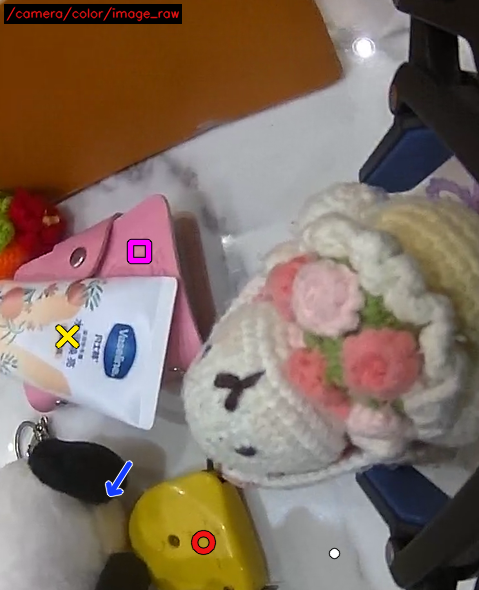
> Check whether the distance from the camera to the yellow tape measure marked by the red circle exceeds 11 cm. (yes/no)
Yes.
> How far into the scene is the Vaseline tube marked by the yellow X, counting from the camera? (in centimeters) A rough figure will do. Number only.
19
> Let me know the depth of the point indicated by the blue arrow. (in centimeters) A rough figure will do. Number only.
17
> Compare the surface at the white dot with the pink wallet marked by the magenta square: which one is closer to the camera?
surface at the white dot
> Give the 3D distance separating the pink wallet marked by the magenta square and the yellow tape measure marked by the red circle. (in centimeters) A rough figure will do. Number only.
12
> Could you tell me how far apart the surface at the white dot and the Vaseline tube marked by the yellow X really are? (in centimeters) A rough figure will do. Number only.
13
